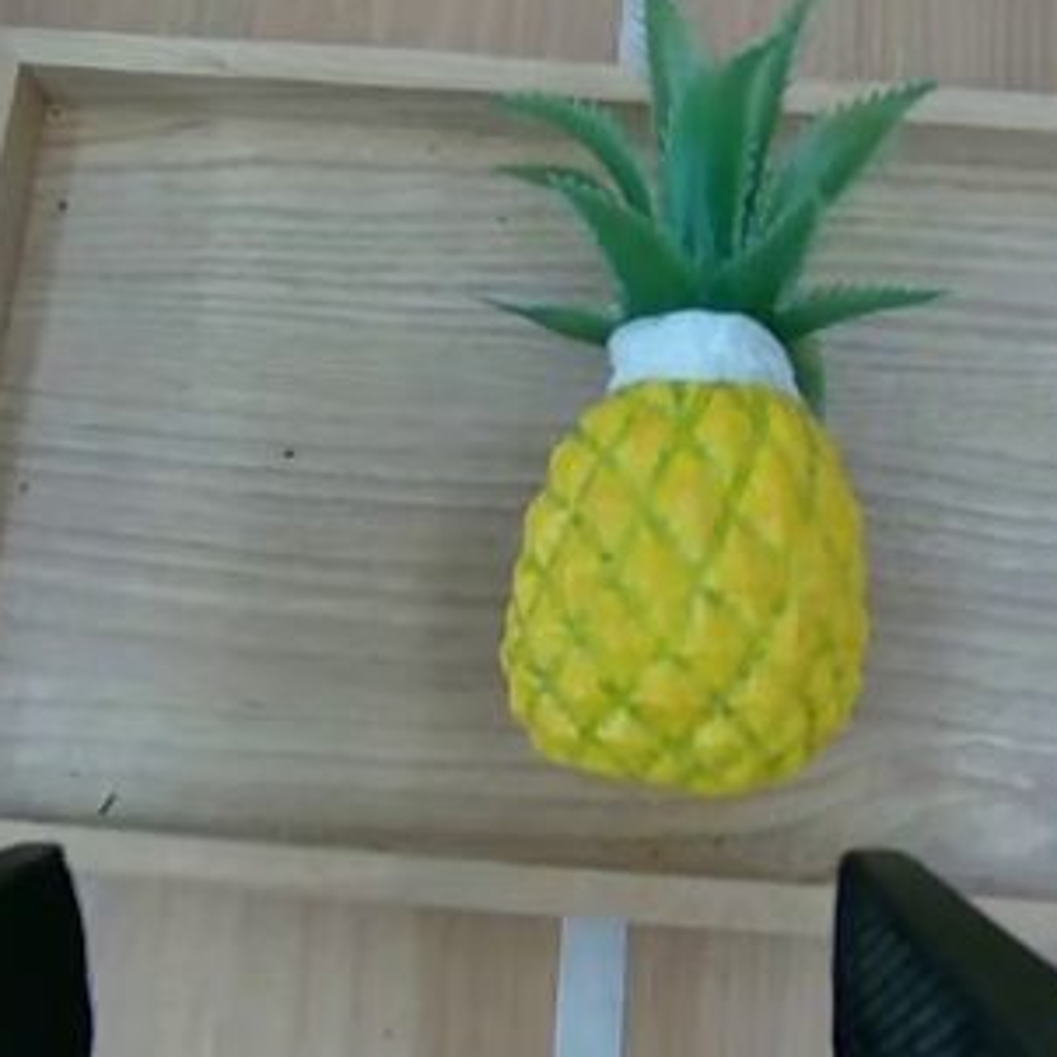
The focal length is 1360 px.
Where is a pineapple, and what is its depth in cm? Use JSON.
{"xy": [684, 645], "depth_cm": 19.3}
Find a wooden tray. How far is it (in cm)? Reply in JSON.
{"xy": [225, 439], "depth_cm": 26.1}
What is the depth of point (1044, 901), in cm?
24.0
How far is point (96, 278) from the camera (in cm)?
26.9
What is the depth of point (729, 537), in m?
0.196
